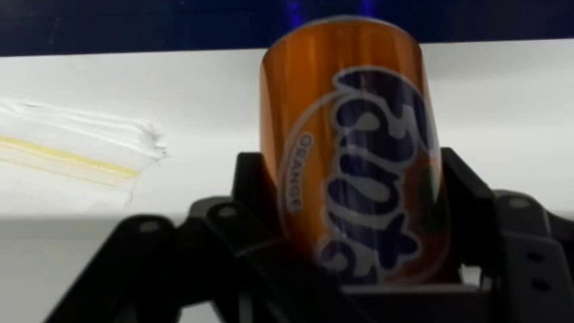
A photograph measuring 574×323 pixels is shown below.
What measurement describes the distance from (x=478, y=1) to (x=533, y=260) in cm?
15.1

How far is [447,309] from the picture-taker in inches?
3.75

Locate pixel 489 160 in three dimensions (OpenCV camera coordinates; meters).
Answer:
(0.129, -0.001, 0.327)

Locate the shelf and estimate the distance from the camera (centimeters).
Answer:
[560,116], 27.2 centimeters

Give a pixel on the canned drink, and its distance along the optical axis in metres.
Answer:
(350, 149), 0.133 metres

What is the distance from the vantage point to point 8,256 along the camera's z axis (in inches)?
20.02

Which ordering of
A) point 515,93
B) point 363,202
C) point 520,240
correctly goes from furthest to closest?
point 515,93, point 363,202, point 520,240

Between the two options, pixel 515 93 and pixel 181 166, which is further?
pixel 181 166

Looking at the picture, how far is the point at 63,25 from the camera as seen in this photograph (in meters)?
0.216

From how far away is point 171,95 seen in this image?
0.243 m

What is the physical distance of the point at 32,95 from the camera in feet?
0.789

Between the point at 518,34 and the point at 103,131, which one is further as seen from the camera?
the point at 103,131

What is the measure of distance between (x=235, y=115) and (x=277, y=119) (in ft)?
0.386

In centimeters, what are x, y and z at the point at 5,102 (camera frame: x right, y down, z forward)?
(-14.6, -3.0, 24.6)

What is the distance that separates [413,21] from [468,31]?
23 millimetres

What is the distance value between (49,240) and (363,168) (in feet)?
1.552

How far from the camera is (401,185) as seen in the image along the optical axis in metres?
0.131

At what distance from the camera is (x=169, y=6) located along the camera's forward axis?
0.220 m

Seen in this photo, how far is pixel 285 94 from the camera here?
149 mm
